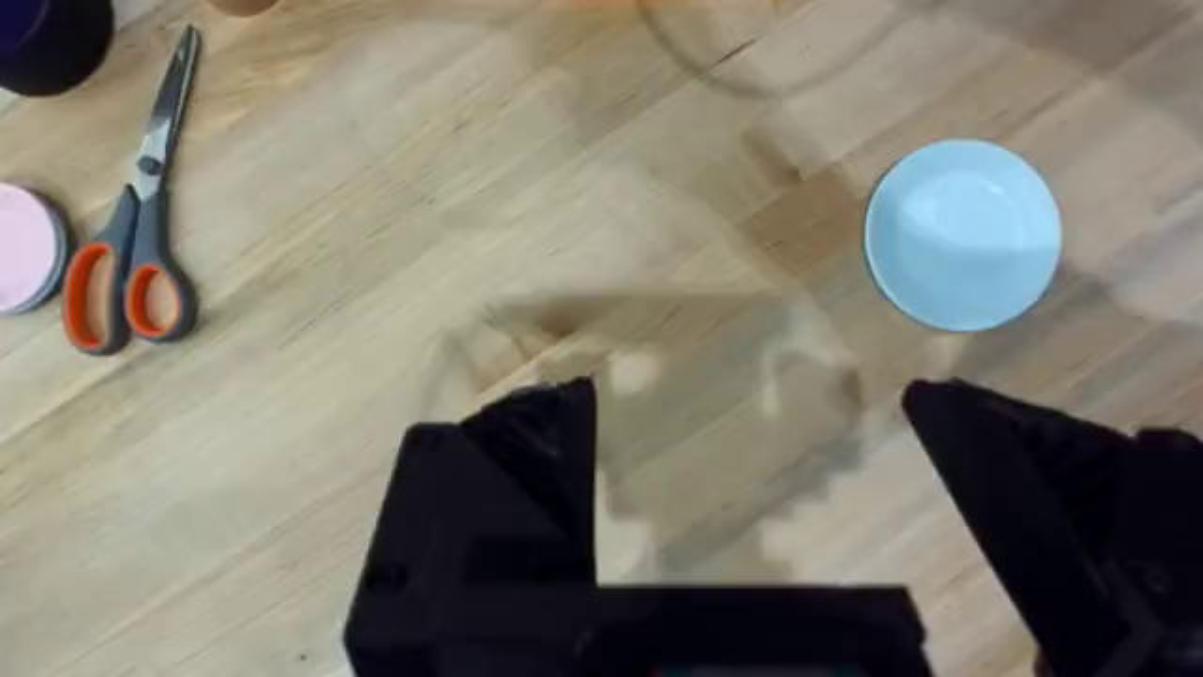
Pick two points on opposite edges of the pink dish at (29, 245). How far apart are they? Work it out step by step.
Physical size ≈ 7.1 cm
Opposite edges: (35, 192), (35, 309)
Apparent size = 309 - 192 = 117 px
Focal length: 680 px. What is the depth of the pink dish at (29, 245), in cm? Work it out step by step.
Distance = focal length · physical size / apparent size = 680 · 7.1 / 117 = 41.3 cm
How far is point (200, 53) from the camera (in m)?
0.433
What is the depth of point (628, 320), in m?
0.419
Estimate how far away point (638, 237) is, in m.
0.421
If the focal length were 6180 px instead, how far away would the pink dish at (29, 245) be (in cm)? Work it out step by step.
Distance = focal length · physical size / apparent size = 6180 · 7.1 / 117 = 375.0 cm
